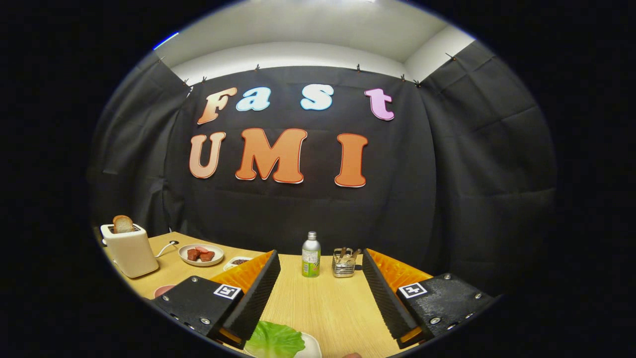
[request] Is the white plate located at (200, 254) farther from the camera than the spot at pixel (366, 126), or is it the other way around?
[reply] spot at pixel (366, 126)
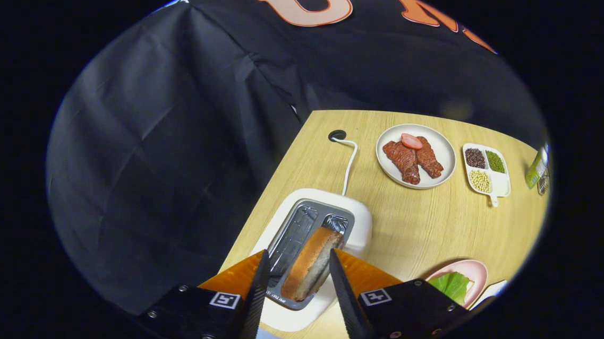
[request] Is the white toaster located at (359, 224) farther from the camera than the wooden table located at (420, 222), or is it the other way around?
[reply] wooden table
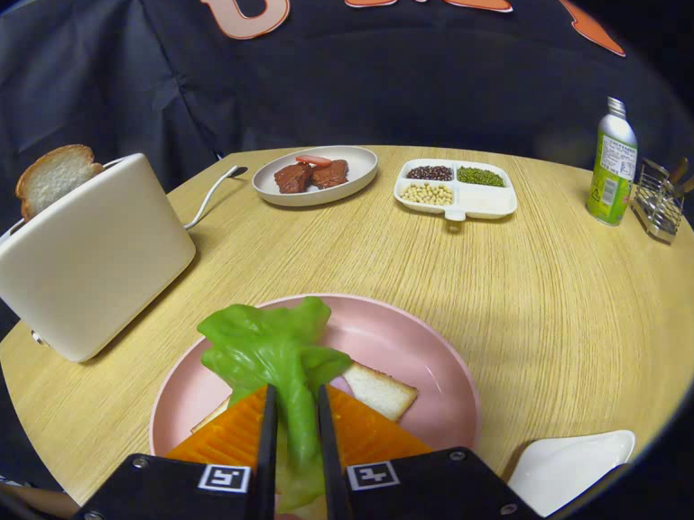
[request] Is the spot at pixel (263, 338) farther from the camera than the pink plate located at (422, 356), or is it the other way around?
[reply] pink plate located at (422, 356)
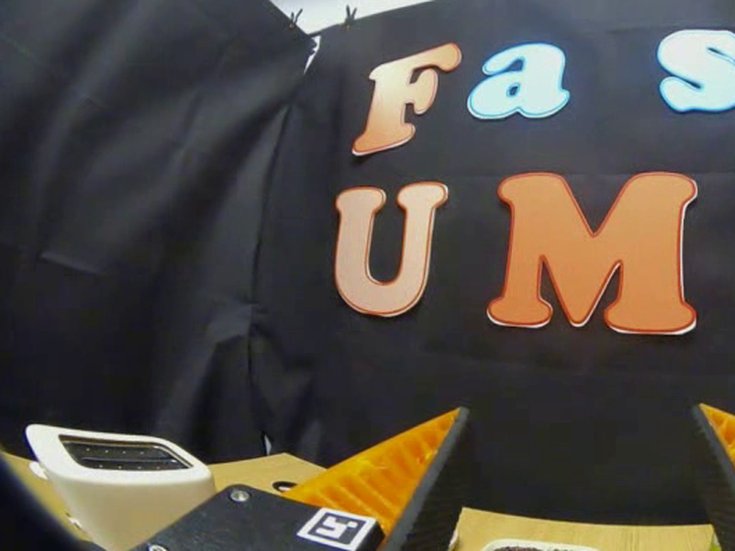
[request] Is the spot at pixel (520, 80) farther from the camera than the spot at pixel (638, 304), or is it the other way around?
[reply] spot at pixel (520, 80)
